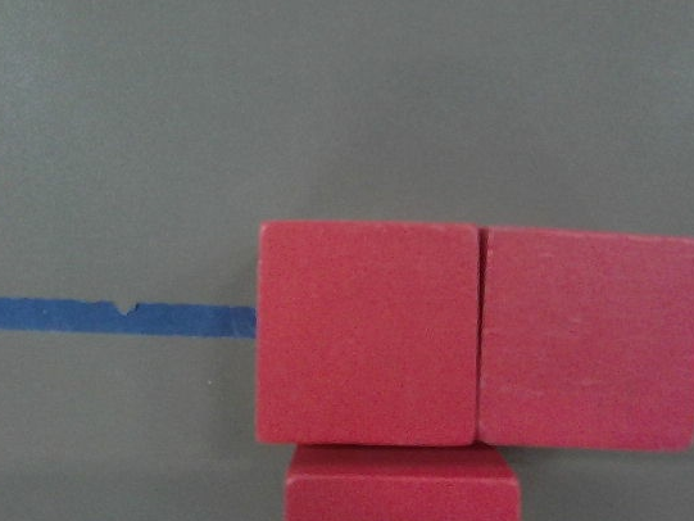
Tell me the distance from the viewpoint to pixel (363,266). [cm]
13.9 centimeters
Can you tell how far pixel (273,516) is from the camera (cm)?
18.4 centimeters
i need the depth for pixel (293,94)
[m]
0.185 meters
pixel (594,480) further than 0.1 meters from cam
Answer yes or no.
yes
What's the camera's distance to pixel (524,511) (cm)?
18.5 centimeters
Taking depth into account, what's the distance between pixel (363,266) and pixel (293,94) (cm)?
7.3 centimeters
